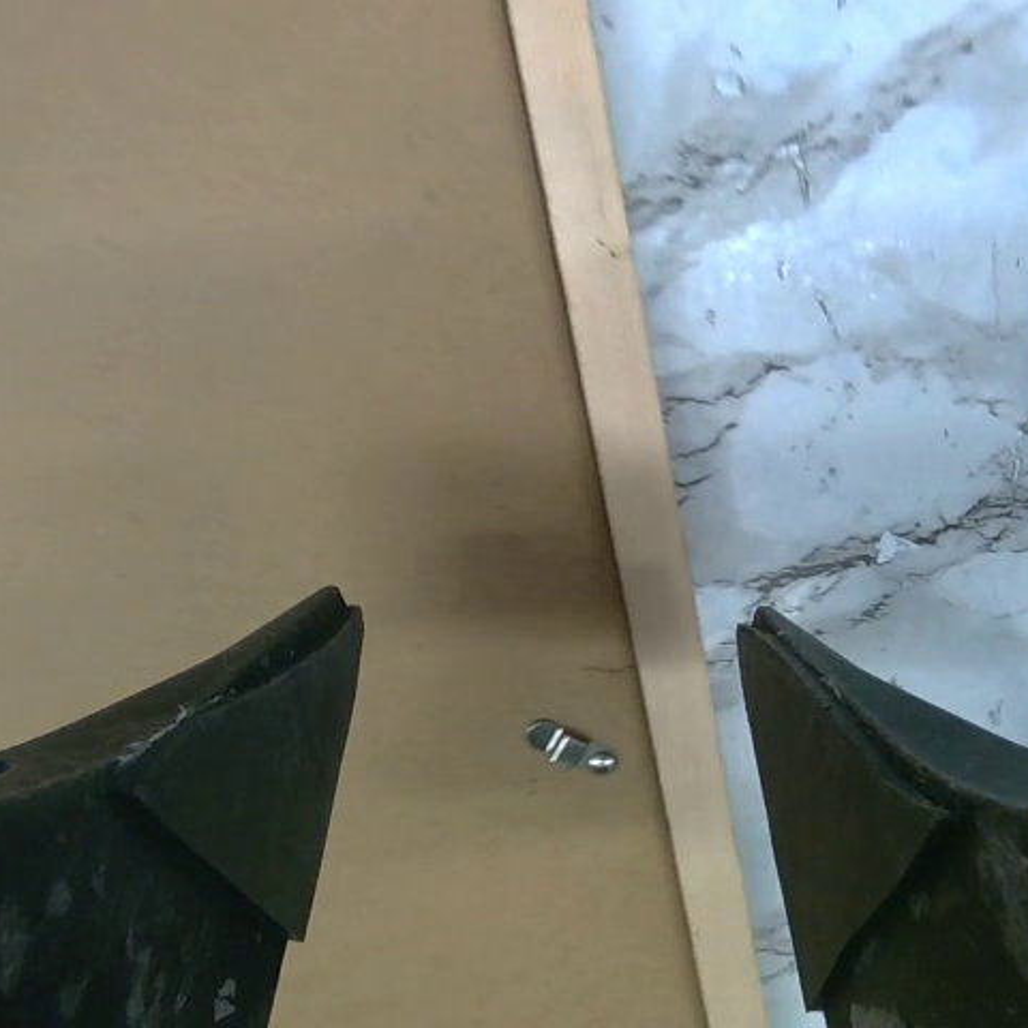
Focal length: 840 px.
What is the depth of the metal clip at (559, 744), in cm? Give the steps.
Physical size ≈ 2.3 cm
Edge pixels: (527, 730), (613, 769)
Size in pixels = √((613 - 527)² + (769 - 730)²) = 94 px
Depth = focal length × physical size / size in pixels = 840 × 2.3 / 94 = 20.6 cm
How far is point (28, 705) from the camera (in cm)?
19.7
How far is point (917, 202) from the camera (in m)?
0.181
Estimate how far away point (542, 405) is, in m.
0.182
